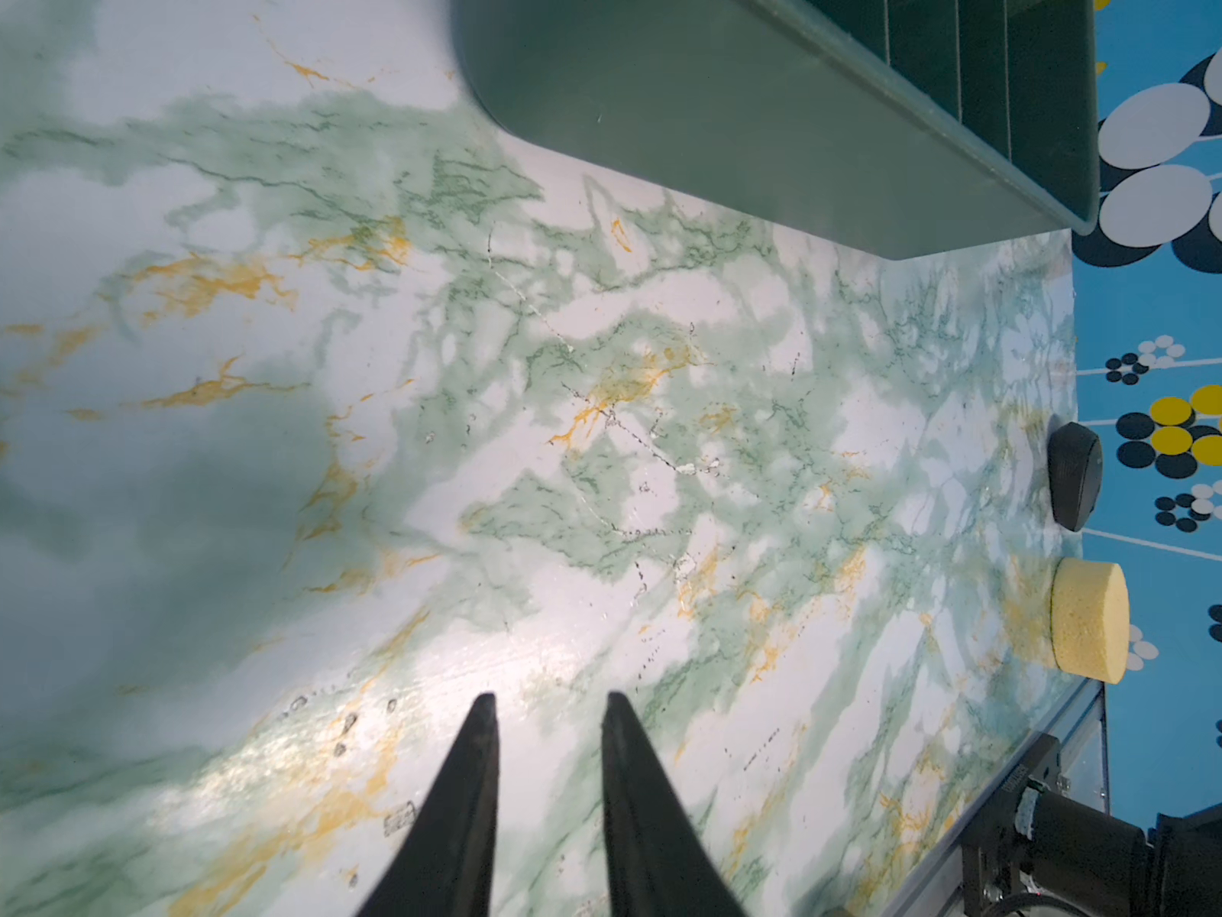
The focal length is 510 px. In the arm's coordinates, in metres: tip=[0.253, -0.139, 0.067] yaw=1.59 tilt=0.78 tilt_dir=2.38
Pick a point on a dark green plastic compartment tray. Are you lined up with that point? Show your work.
Dark green plastic compartment tray: pixel (895, 125)
Spot straight below the gripper: (422, 634)
Error right in the image: about 0.103 m
Error up in the image: about 0.130 m
Image right, in the arm's axes = (cos(yaw), sin(yaw)) = (cos(1.59), sin(1.59)) = (-0.019, 1.000)
Image up, in the arm's axes = (-sin(yaw), cos(yaw)) = (-1.000, -0.019)
Move = error right * image right + error up * image up = 0.103 * (-0.019, 1.000) + 0.130 * (-1.000, -0.019) = (-0.132, 0.101) m
Target = tip + move = (0.253, -0.139) + (-0.132, 0.101) = (0.121, -0.038) m
Distance to move = sqrt((-0.132)^2 + 0.101^2) = 0.166 m
Lined up (within 0.02 m)? 0.166 >= 0.02, so no
